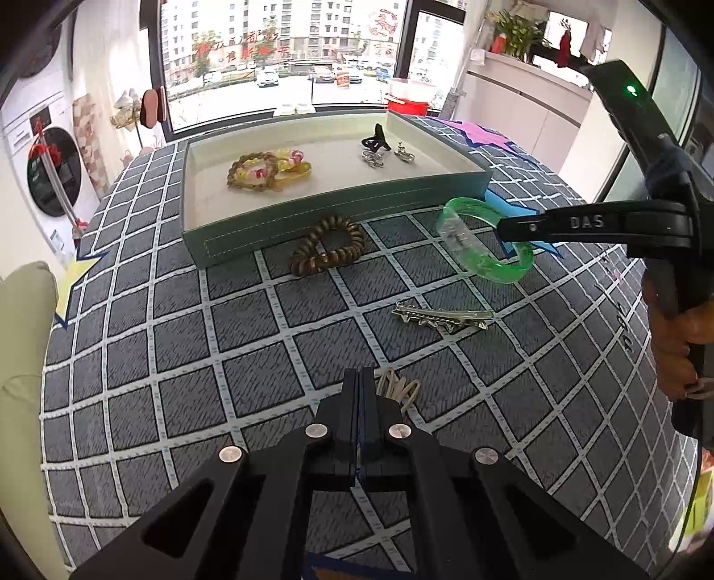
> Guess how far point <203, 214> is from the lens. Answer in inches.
8.0 inches
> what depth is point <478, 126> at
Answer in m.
0.481 metres
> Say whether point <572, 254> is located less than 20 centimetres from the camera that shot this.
nope
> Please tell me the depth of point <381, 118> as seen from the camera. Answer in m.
0.338 metres
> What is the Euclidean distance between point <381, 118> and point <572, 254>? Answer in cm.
31.7 centimetres
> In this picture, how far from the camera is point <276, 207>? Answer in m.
0.164 metres
